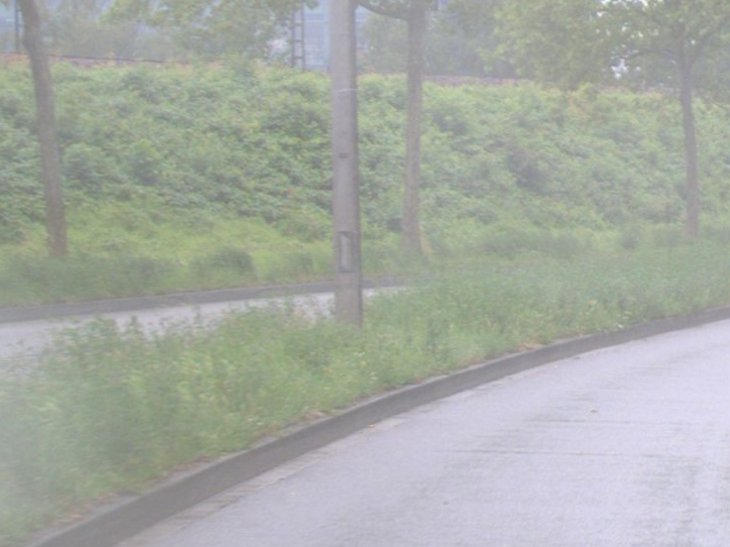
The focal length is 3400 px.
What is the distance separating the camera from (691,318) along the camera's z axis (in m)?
38.4

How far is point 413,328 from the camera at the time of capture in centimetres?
2906

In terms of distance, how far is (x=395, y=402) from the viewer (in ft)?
75.4

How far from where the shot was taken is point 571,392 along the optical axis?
26722mm

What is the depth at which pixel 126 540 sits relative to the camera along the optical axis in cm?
1453

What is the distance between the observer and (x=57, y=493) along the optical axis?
14363mm
